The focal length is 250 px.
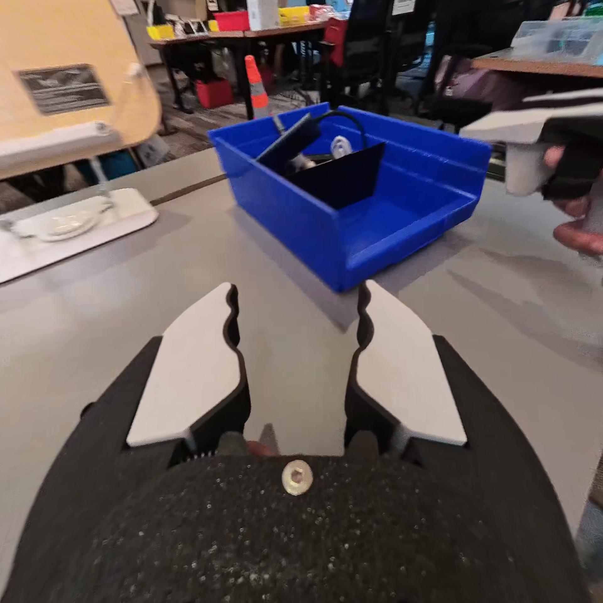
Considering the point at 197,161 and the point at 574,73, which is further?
the point at 574,73

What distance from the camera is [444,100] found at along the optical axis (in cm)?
154.3

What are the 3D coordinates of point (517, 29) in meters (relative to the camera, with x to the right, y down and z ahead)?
(1.041, -1.316, 1.222)

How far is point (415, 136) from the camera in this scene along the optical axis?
0.323 m

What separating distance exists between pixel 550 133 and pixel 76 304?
0.458 metres

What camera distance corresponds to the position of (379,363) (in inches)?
3.09

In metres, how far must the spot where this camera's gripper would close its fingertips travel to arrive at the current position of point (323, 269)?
0.130

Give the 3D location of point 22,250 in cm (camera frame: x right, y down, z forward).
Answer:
(-39.3, -7.2, 35.7)

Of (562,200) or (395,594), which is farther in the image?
(562,200)

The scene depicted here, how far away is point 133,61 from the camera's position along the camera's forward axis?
0.302 metres

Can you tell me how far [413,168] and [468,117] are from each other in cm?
178.1

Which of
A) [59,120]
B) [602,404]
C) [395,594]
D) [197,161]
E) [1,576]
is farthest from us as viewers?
[197,161]

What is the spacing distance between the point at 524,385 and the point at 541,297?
0.113m

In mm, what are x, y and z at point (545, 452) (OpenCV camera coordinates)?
(165, 102, 171)

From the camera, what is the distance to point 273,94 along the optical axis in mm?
3989

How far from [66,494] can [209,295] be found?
7.3 centimetres

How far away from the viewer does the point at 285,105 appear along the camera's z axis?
136.09 inches

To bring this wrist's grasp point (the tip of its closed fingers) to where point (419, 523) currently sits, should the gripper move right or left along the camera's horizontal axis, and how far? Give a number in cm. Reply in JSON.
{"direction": "right", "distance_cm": 2.2}

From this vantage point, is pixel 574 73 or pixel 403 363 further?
pixel 574 73

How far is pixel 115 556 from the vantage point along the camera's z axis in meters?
0.040

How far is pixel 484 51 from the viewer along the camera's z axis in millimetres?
1297

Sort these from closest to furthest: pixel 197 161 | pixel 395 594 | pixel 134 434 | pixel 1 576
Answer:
pixel 395 594 → pixel 134 434 → pixel 1 576 → pixel 197 161

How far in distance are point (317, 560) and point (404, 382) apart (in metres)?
0.046

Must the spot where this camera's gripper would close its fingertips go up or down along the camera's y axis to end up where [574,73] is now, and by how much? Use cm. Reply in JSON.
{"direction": "up", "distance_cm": 84.6}

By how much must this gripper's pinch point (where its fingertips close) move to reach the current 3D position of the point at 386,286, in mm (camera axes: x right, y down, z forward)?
(95, -7, 136)

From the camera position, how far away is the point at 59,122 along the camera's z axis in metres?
0.274

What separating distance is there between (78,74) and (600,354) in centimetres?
58.1
